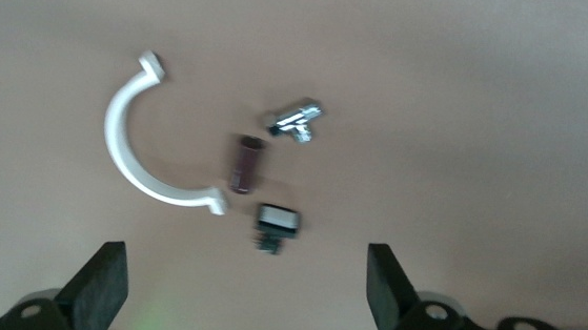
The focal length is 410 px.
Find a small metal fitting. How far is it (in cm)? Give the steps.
Location: (294, 122)
Edges: (273, 134), (321, 114)
Size in pixels = √((321 - 273)² + (134 - 114)²) = 52 px
Actual size ≈ 5.7 cm
Distance = focal length · actual size / size in pixels = 410 · 5.7 / 52 = 44.9 cm
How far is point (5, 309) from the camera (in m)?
0.59
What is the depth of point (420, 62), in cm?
41.7
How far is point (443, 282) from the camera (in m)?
0.52
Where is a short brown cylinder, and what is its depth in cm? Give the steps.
Location: (251, 146)
Edges: (239, 193), (253, 137)
Size in pixels = √((253 - 239)² + (193 - 137)²) = 58 px
Actual size ≈ 6.6 cm
Distance = focal length · actual size / size in pixels = 410 · 6.6 / 58 = 46.7 cm
